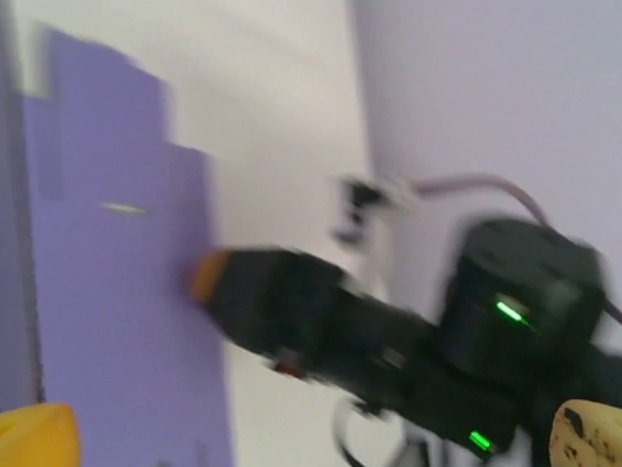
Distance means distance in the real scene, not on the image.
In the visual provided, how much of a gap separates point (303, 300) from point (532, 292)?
4.73 inches

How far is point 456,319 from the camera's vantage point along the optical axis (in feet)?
0.862

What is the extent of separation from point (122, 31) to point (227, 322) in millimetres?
182

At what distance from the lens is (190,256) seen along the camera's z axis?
13.88 inches

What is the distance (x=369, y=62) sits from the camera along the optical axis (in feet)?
2.481

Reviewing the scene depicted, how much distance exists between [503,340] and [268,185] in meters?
0.262

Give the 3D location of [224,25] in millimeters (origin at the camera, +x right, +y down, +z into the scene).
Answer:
(-68, -164, 424)

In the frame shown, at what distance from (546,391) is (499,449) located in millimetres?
38

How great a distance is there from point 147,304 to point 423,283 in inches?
19.23

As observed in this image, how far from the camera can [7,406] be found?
228 millimetres

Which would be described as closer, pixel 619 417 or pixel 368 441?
pixel 619 417

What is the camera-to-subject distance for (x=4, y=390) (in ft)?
0.748

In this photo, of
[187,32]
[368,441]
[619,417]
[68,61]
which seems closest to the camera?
[619,417]

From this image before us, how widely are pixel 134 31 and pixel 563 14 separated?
0.549 metres

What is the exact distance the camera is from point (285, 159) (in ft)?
1.627

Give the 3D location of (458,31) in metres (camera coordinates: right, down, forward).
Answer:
(0.193, -0.265, 0.708)

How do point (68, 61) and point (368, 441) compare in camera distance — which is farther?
point (368, 441)

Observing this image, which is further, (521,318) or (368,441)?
(368,441)

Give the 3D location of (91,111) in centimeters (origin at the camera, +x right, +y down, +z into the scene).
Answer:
(-11.7, -6.6, 28.8)

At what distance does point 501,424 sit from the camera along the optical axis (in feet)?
0.888

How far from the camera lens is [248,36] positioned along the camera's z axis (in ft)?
1.502

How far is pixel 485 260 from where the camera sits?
0.818ft

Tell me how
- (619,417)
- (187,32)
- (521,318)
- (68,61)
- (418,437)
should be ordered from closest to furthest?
(619,417) → (521,318) → (68,61) → (187,32) → (418,437)
